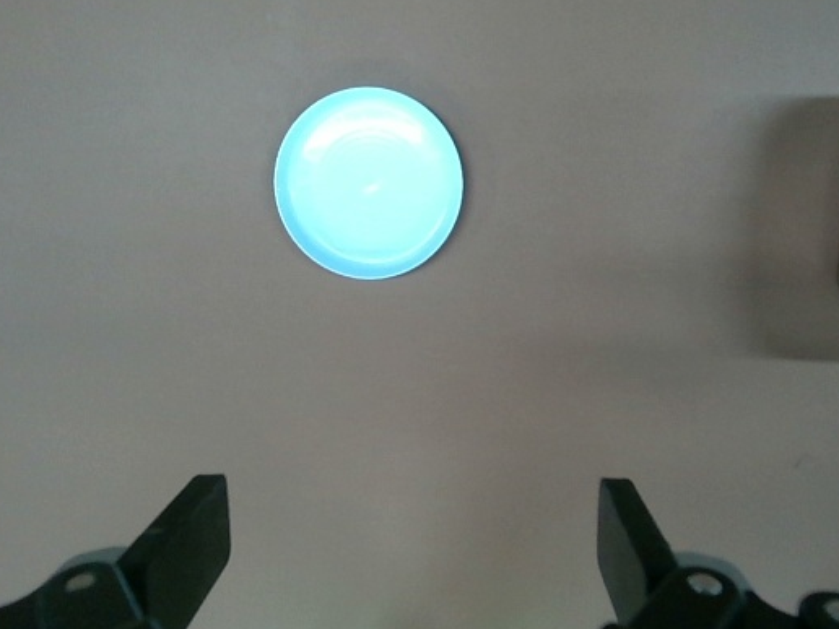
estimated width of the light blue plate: 7.3 inches
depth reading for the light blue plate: 24.5 inches
